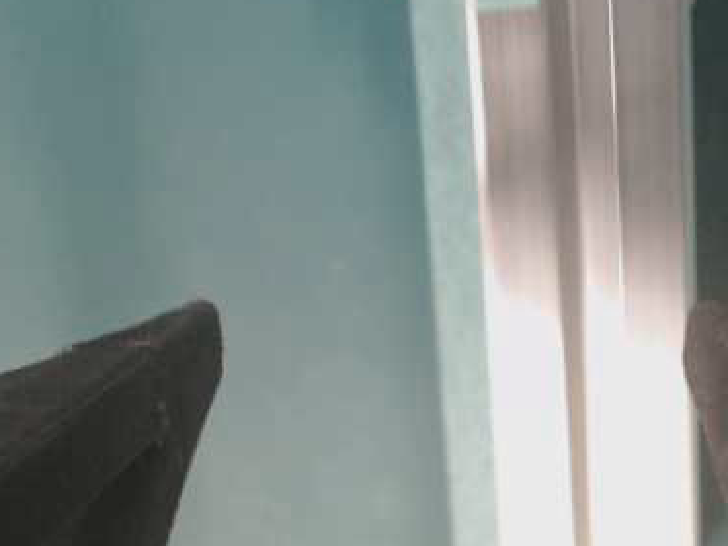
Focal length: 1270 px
### checking depth order, the surface at [41, 318] or the surface at [654, 307] nearer the camera?
The surface at [654, 307].

### Is it the case that the surface at [719, 256] lies farther from the camera than the surface at [502, 61]?
Yes.

### distance camera the surface at [254, 162]
Use inches.
8.6 in.

